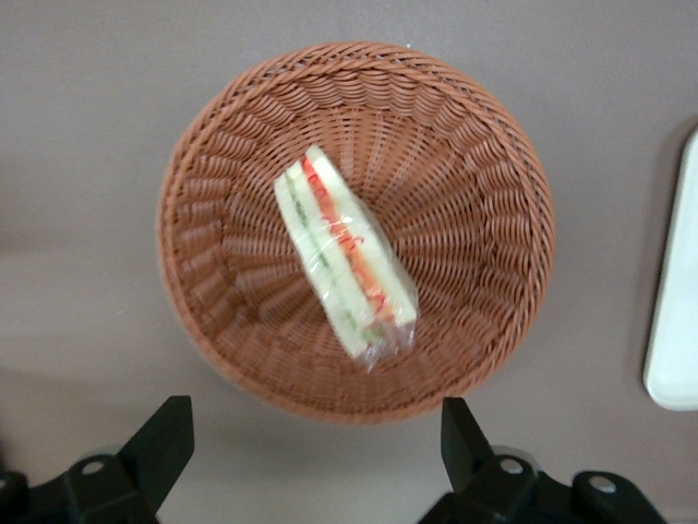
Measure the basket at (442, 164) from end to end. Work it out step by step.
Physical size ≈ 28.6 cm
Opposite edges: (158, 232), (553, 232)
Apparent size = 553 − 158 = 395 px
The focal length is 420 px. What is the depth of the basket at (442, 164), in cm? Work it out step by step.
Depth = focal length × physical size ÷ apparent size = 420 × 28.6 ÷ 395 = 30.4 cm
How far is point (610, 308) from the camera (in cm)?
37.9
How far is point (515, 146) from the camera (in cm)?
28.1
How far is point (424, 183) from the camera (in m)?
0.33
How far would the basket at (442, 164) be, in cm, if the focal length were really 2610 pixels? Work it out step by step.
Depth = focal length × physical size ÷ apparent size = 2610 × 28.6 ÷ 395 = 189.0 cm
